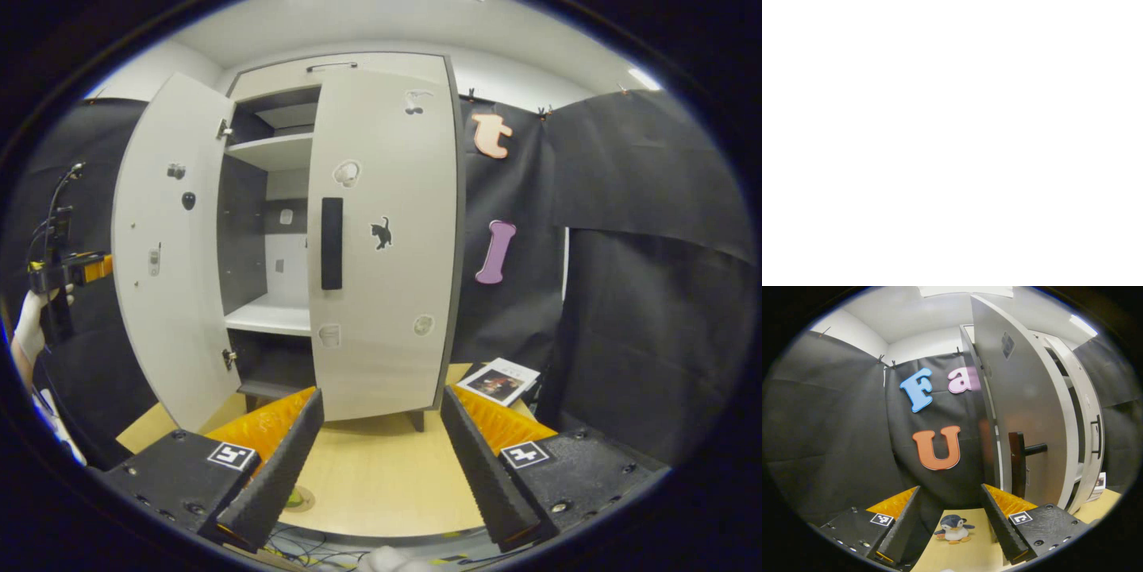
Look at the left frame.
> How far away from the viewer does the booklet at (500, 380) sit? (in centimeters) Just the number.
64
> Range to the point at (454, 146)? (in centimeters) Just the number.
38
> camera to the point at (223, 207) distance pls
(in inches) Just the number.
18
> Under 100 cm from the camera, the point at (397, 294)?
Yes
